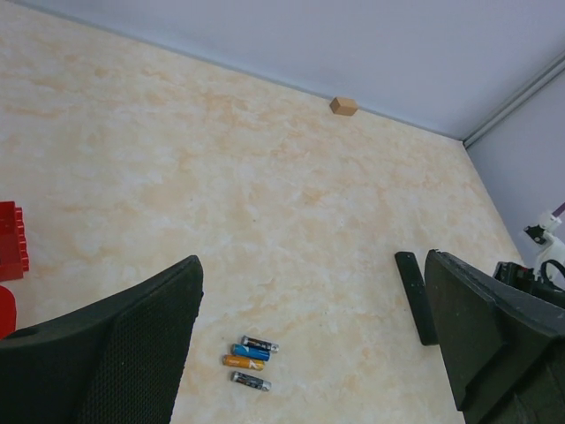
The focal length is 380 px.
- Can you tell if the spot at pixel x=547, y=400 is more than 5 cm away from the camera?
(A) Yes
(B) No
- A
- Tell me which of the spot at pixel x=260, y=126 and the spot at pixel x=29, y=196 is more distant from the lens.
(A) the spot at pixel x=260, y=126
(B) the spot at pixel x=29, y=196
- A
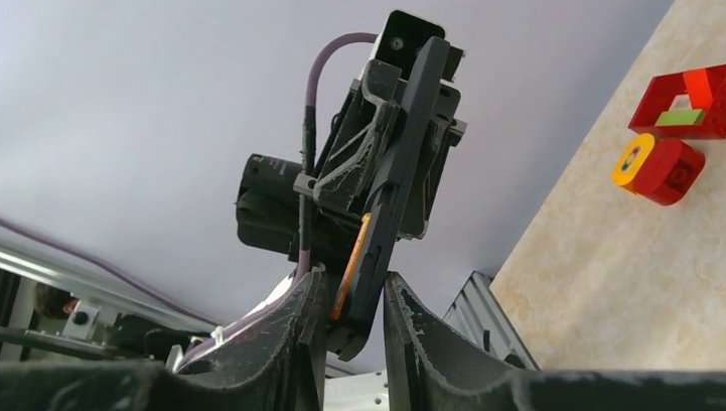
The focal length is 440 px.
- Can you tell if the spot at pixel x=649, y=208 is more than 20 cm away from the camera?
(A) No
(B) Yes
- B
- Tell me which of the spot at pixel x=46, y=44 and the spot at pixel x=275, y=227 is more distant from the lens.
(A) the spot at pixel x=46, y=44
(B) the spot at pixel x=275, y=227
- A
